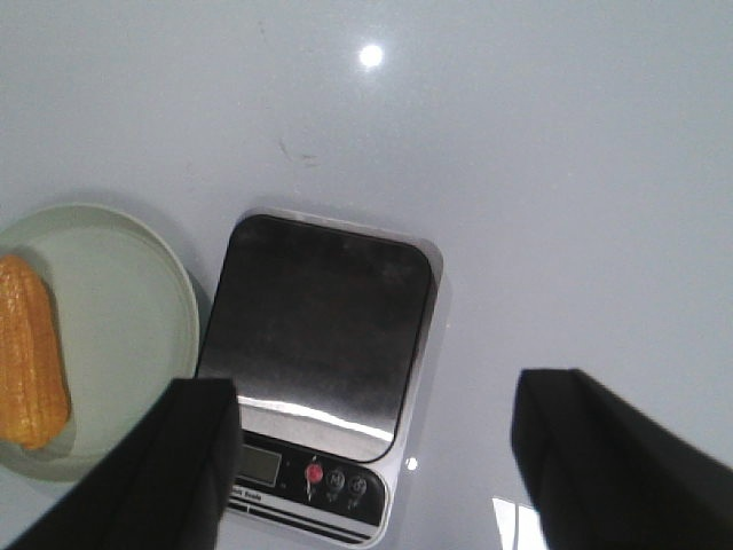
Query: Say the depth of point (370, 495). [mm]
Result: roughly 358 mm
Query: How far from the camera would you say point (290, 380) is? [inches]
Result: roughly 14.2 in
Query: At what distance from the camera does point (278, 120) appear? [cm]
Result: roughly 42.4 cm
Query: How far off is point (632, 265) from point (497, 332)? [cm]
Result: roughly 9.9 cm
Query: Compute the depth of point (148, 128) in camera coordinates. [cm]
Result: roughly 43.7 cm
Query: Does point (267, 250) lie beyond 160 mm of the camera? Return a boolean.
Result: true
